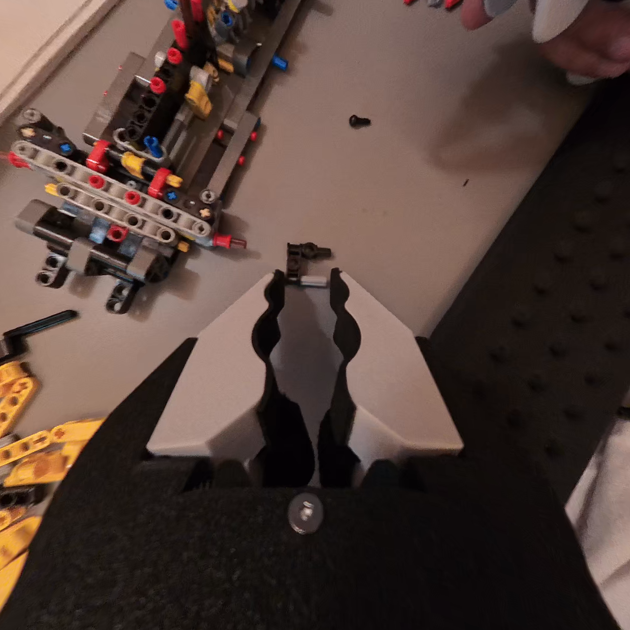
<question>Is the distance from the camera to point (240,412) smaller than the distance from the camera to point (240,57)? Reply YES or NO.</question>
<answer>YES</answer>
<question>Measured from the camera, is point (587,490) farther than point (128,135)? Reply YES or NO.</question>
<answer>YES</answer>
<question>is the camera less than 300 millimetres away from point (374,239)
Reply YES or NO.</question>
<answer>YES</answer>
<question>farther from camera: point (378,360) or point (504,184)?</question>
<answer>point (504,184)</answer>
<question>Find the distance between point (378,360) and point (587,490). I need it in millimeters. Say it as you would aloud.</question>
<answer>one hundred seventy-three millimetres</answer>
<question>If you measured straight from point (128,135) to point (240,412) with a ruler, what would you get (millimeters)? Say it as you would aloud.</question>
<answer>one hundred twenty-nine millimetres</answer>
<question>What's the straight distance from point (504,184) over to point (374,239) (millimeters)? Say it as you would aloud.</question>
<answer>ninety millimetres</answer>
